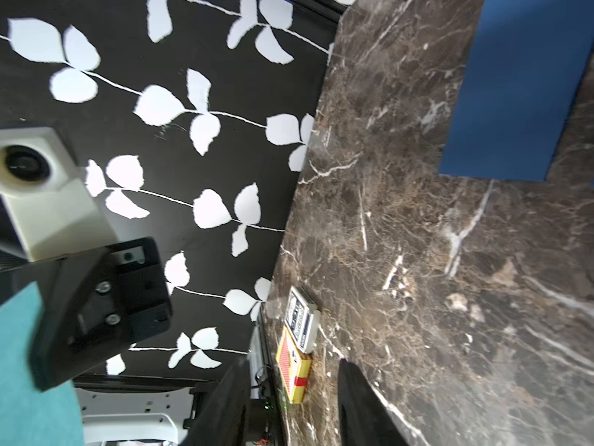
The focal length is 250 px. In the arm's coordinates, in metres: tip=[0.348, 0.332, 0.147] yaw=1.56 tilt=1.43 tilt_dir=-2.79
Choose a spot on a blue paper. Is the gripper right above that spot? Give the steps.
Blue paper: at (535, 38)
Going straight down, the gripper lands at: (530, 400)
Gap right in the image ≈ 0.112 m
Gap up in the image ≈ 0.156 m
Image right, in the arm's axes = (cos(yaw), sin(yaw)) = (cos(1.56), sin(1.56)) = (0.011, 1.000)
Image up, in the arm's axes = (-sin(yaw), cos(yaw)) = (-1.000, 0.011)
Move = gap right * image right + gap up * image up = 0.112 * (0.011, 1.000) + 0.156 * (-1.000, 0.011) = (-0.155, 0.114) m
New position = tip + move = (0.348, 0.332) + (-0.155, 0.114) = (0.193, 0.446) m
Length of the move = sqrt((-0.155)^2 + 0.114^2) = 0.192 m
Lined up (within 0.02 m)? 0.192 >= 0.02, so no
